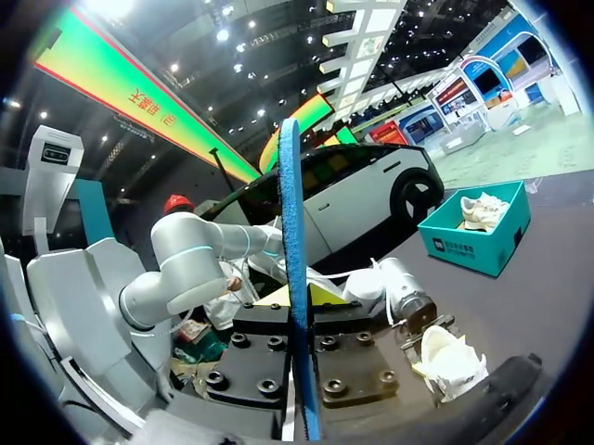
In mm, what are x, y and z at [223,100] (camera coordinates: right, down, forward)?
(-2360, -3419, 4914)

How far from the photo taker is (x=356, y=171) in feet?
8.760

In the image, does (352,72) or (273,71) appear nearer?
(273,71)

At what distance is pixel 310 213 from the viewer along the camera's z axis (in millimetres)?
2646

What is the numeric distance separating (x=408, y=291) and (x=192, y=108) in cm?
630.1

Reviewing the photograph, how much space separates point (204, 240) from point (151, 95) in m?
5.677

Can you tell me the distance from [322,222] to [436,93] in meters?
7.456

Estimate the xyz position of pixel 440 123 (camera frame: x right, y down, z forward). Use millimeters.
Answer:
(5713, -3683, 5955)

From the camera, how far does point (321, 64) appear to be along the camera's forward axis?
16.524 feet

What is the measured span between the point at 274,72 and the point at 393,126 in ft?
14.774

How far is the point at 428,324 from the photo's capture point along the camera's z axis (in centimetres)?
30.2

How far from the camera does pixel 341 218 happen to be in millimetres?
2651

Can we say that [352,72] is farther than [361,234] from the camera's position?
Yes

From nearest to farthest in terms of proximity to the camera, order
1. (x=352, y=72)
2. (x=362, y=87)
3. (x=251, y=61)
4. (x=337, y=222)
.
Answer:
(x=337, y=222) < (x=251, y=61) < (x=352, y=72) < (x=362, y=87)

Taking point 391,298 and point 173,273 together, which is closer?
point 173,273

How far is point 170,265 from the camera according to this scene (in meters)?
0.294

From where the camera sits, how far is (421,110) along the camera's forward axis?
19.494 feet

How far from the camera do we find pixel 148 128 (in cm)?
392.9

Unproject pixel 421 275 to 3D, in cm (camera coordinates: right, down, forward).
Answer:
(43.0, 22.3, 58.0)

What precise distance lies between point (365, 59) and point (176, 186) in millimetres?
7893

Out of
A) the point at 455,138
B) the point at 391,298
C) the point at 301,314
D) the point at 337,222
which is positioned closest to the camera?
the point at 301,314

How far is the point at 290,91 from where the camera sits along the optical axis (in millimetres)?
5825

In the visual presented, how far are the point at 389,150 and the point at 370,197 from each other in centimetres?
81.7
